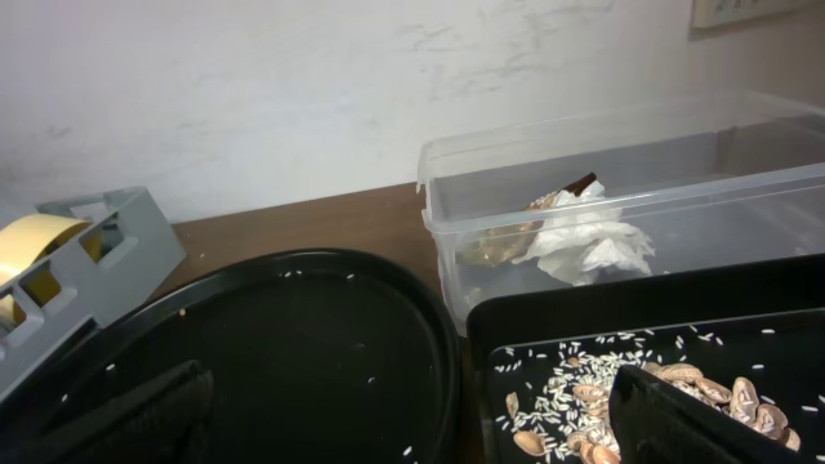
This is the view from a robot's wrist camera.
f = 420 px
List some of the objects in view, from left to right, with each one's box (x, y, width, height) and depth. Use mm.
- gray plastic basket: [0, 187, 186, 214]; 500 mm
- black round tray: [0, 249, 460, 215]; 345 mm
- clear plastic container: [419, 93, 406, 242]; 448 mm
- black rectangular tray: [468, 255, 357, 209]; 289 mm
- pistachio shell: [505, 392, 13, 27]; 274 mm
- crumpled white tissue: [513, 182, 142, 104]; 285 mm
- pistachio shell: [513, 432, 32, 24]; 246 mm
- pistachio shell: [566, 432, 22, 20]; 242 mm
- pistachio shell: [574, 384, 34, 18]; 267 mm
- pistachio shell: [655, 363, 48, 20]; 260 mm
- pistachio shell: [695, 378, 37, 25]; 245 mm
- pistachio shell: [730, 378, 29, 47]; 241 mm
- pistachio shell: [753, 405, 35, 35]; 228 mm

